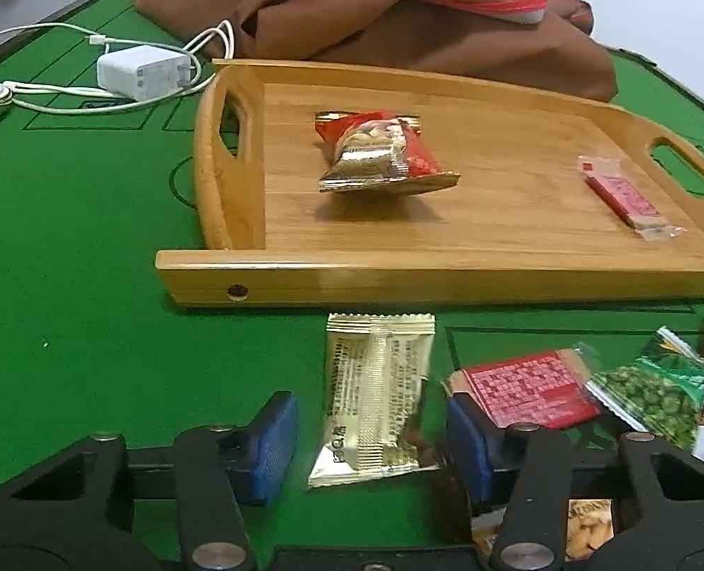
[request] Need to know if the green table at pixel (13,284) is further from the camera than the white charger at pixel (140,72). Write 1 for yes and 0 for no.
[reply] 0
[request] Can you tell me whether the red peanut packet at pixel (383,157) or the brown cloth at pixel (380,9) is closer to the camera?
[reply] The red peanut packet.
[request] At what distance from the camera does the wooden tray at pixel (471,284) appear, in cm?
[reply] 22.0 centimetres.
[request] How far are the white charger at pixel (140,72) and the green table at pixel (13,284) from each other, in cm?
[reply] 20.8 centimetres.
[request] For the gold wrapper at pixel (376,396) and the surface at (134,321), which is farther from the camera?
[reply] The surface at (134,321).
